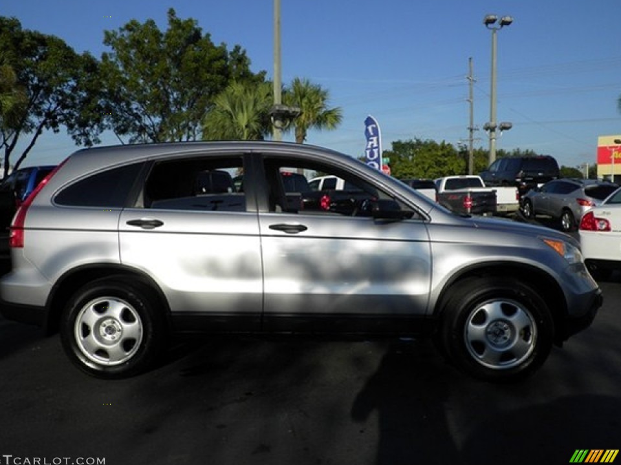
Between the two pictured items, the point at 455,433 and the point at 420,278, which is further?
the point at 420,278

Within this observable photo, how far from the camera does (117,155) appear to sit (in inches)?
176

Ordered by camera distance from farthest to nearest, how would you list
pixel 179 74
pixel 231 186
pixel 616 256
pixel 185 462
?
pixel 179 74
pixel 616 256
pixel 231 186
pixel 185 462

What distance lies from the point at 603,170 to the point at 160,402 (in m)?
54.3

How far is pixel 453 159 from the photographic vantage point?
6745 cm

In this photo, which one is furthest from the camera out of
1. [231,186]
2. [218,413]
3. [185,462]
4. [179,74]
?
[179,74]

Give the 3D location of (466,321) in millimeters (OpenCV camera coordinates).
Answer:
(1123, 640, 4195)

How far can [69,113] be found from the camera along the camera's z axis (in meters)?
31.3

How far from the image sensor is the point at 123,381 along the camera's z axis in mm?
4383

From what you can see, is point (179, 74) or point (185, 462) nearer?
point (185, 462)

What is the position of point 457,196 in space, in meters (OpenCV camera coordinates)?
(4.32, -1.07, 17.10)

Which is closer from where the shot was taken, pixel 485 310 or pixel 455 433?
pixel 455 433

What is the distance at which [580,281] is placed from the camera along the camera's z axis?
14.3ft

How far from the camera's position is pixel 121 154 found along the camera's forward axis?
176 inches

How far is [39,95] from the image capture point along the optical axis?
30149 millimetres

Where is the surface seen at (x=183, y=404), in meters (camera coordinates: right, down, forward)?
(-0.86, 1.17, 3.94)

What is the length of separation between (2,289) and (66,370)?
0.83m

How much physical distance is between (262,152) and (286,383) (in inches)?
69.2

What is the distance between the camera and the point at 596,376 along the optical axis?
4427 mm

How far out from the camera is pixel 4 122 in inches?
779

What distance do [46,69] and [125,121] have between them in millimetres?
4476

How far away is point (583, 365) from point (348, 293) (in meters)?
2.11

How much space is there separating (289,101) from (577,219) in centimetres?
1416
